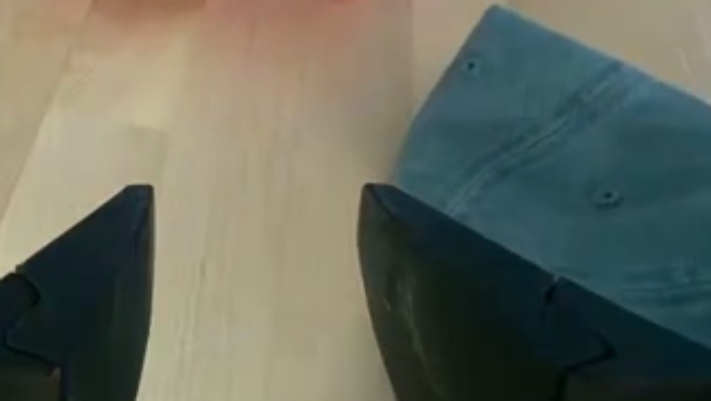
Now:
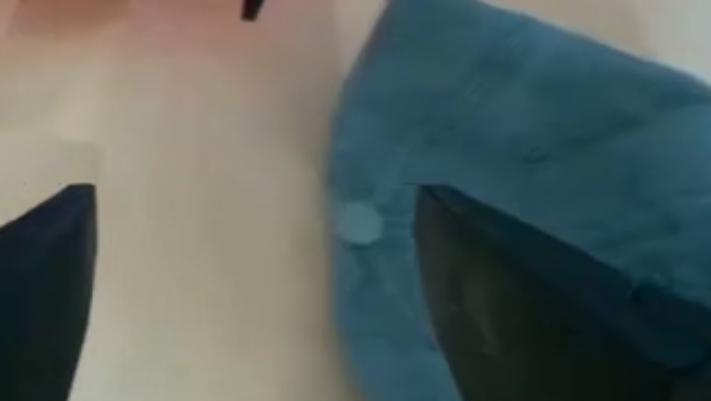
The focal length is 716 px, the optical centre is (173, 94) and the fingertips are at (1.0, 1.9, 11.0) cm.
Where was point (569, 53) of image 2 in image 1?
[659, 102]
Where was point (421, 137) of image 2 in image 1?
[495, 168]
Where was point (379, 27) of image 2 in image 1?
[463, 53]
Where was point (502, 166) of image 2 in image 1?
[573, 207]
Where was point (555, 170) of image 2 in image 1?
[628, 218]
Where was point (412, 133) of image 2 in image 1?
[486, 163]
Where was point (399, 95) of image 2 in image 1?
[476, 124]
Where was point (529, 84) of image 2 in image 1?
[614, 128]
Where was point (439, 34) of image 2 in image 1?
[525, 66]
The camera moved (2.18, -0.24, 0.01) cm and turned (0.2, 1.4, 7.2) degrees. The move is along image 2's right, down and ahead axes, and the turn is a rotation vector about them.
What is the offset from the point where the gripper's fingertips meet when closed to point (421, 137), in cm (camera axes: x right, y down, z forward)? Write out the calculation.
Match in image 1: (495, 168)
Lens distortion: small
Without the rotation = (495, 168) rotated by (-0.2, -1.4, -7.2) degrees = (481, 130)
Shift in x = 481 - 421 = 60 px
Pixels from centre = 481 - 173 = 308 px
Depth = (focal length * move right - pixels from centre * move ahead) / shift = (716 * 2.18 - 308 * 0.01) / 60 = (1560.88 - 3.08) / 60 = 1557.8 / 60 = 26.0 cm
Right of the camera = (x - centre x) * depth / focal length = (421 - 173) * 26.0 / 716 = 9.0 cm
Down from the camera = (y - centre y) * depth / focal length = (137 - 94) * 26.0 / 716 = 1.6 cm
From the fingertips = (right, down, depth) - fingertips = (9.0, 1.6, 26.0) - (1.0, 1.9, 11.0) = (8.0, -0.3, 15.0) cm
Is that point where the fingertips would close? no
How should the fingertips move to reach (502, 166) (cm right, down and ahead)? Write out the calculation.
Match in image 1: (573, 207)
Lens distortion: small
Without the rotation = (573, 207) rotated by (-0.2, -1.4, -7.2) degrees = (562, 159)
Shift in x = 562 - 502 = 60 px
Pixels from centre = 562 - 173 = 389 px
Depth = (focal length * move right - pixels from centre * move ahead) / shift = (716 * 2.18 - 389 * 0.01) / 60 = (1560.88 - 3.89) / 60 = 1556.99 / 60 = 25.9 cm
Right of the camera = (x - centre x) * depth / focal length = (502 - 173) * 25.9 / 716 = 11.9 cm
Down from the camera = (y - centre y) * depth / focal length = (166 - 94) * 25.9 / 716 = 2.6 cm
From the fingertips = (right, down, depth) - fingertips = (11.9, 2.6, 25.9) - (1.0, 1.9, 11.0) = (10.9, 0.7, 14.9) cm
Is that point where the fingertips would close? no
